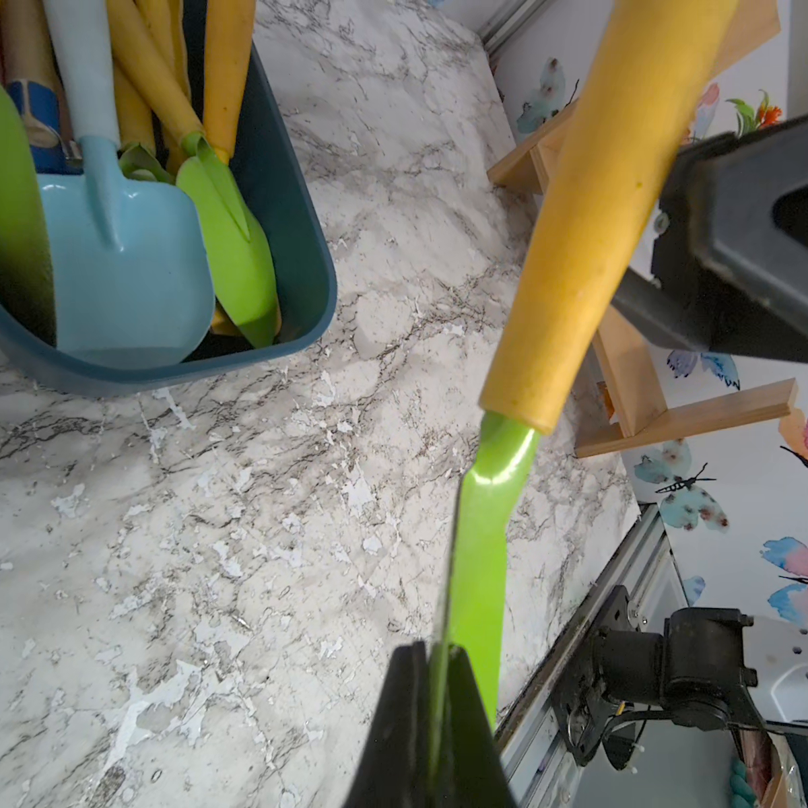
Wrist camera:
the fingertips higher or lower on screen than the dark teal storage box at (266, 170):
lower
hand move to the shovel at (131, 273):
left by 133 mm; up by 48 mm; forward by 150 mm
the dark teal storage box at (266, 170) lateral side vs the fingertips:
left
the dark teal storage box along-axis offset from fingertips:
254 mm
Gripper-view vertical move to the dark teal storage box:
up
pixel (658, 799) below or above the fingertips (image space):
below
